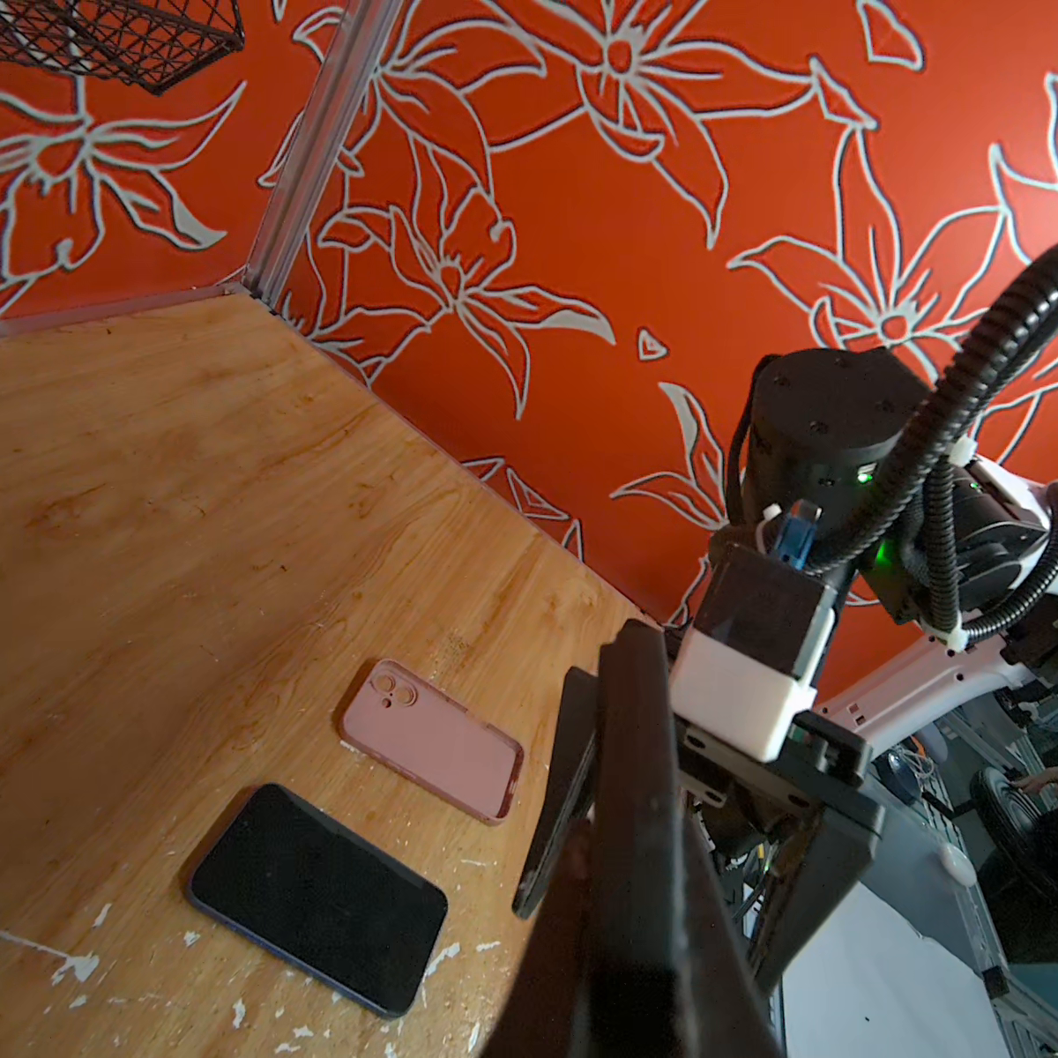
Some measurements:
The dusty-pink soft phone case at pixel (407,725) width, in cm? It measures about 7.0 cm.
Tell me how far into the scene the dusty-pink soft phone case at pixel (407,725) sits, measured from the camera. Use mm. Somewhere near 477 mm.
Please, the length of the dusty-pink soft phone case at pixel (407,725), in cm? I'd guess 15.0 cm.
